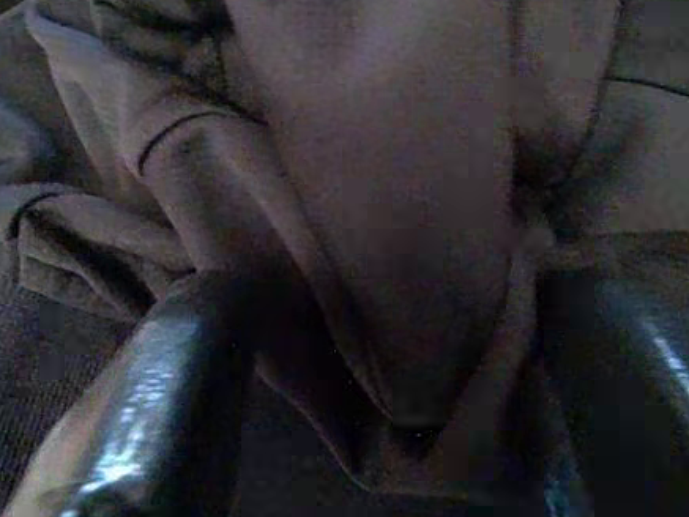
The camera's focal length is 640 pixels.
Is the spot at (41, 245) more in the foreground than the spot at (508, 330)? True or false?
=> False.
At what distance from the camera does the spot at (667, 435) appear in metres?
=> 0.07
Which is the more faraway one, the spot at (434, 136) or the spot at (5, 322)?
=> spot at (5, 322)
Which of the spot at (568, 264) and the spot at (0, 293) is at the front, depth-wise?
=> spot at (568, 264)
